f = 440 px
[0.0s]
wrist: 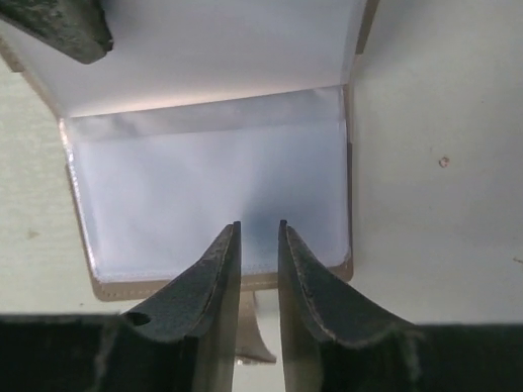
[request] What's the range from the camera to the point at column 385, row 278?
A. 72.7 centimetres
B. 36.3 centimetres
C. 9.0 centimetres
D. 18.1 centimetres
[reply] D. 18.1 centimetres
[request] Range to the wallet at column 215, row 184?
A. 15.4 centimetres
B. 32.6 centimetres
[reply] A. 15.4 centimetres
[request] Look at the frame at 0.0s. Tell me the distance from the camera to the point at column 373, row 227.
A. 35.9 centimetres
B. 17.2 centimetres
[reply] B. 17.2 centimetres
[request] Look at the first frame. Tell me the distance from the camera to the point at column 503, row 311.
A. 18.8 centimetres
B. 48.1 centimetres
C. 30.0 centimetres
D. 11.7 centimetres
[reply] A. 18.8 centimetres
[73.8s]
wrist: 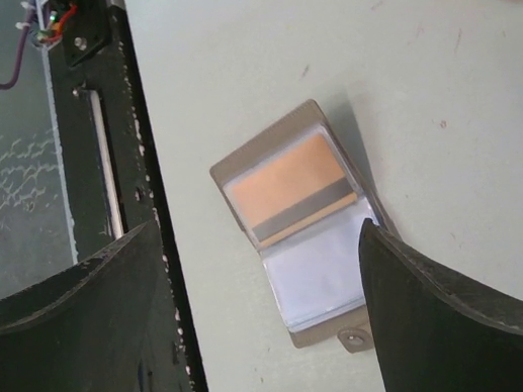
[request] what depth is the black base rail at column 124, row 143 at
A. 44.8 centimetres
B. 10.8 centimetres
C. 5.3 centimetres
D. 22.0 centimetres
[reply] A. 44.8 centimetres
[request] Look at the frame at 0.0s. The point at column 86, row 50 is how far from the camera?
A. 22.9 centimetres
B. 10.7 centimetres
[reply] B. 10.7 centimetres
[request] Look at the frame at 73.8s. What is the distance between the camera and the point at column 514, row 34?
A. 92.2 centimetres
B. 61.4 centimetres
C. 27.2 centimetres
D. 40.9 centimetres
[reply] C. 27.2 centimetres
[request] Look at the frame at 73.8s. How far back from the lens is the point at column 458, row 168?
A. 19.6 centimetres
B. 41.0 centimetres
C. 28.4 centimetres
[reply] C. 28.4 centimetres
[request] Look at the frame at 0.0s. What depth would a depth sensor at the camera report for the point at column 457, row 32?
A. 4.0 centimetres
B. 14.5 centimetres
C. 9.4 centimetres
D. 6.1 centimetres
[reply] B. 14.5 centimetres
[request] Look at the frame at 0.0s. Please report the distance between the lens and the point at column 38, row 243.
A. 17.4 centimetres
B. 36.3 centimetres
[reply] A. 17.4 centimetres
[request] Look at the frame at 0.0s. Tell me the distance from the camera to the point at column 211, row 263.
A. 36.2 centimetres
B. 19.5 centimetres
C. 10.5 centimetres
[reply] C. 10.5 centimetres
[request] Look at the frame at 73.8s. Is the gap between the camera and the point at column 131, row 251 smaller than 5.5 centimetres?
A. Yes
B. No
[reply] B. No
